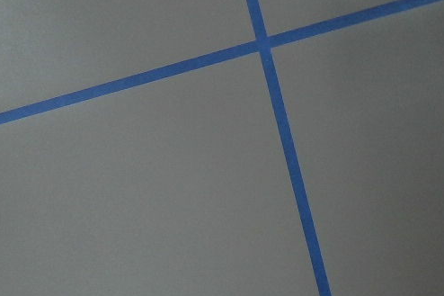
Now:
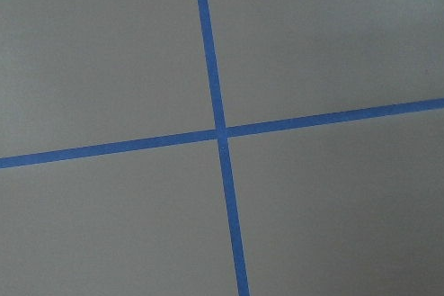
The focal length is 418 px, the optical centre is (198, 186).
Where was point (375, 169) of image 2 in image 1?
[438, 61]
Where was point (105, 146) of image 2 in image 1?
[140, 75]
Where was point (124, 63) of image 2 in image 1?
out of view
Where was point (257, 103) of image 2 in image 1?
[299, 5]
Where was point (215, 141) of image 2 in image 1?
[257, 54]
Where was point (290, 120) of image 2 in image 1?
[338, 18]
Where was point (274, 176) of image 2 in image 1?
[326, 84]
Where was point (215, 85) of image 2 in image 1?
out of view
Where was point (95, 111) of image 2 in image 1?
[125, 39]
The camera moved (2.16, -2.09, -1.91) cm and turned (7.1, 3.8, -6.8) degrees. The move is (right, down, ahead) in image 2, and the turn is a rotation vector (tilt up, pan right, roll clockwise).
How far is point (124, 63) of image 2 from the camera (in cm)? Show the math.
Match in image 1: out of view, so can't triangulate
Estimated depth ≈ 40.8 cm
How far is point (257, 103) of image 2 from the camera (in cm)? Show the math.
Match in image 1: (299, 5)
Lens distortion: small
Without the rotation = (299, 5) rotated by (-7.1, -3.8, 6.8) degrees = (283, 76)
Parallax in y = 76 - 103 = -27 px
Pixels from centre = 76 - 186 = -110 px
Depth = (focal length · move down - pixels from centre · move ahead) / parallax = (418 · (-2.09) - (-110) · (-1.91)) / (-27) = (-873.62 - 210.1) / (-27) = -1083.72 / (-27) = 40.1 cm
